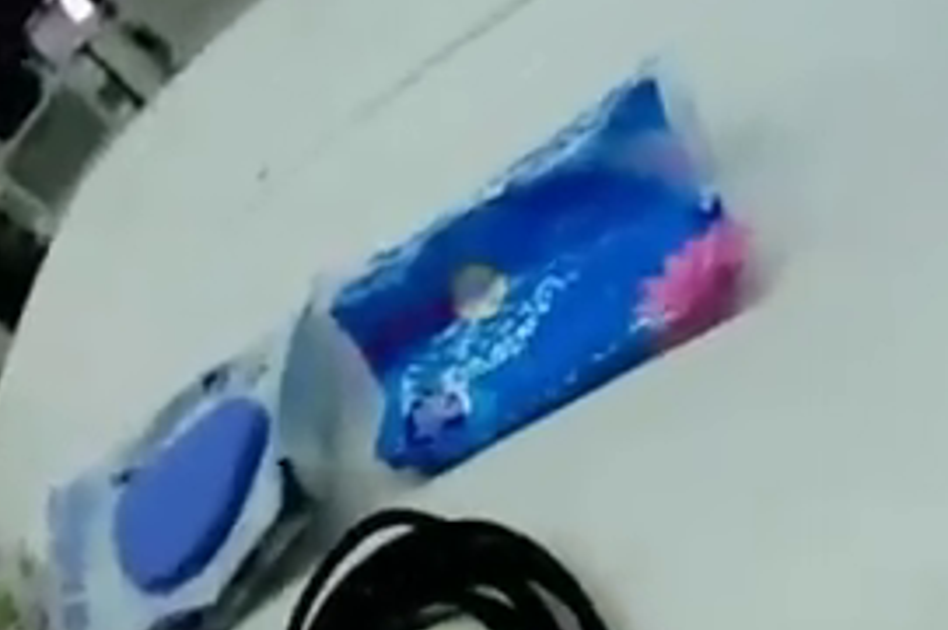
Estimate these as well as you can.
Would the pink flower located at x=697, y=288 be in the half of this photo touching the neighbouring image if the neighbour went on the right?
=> Yes.
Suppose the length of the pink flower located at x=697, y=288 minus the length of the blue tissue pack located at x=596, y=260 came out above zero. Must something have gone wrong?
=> Yes.
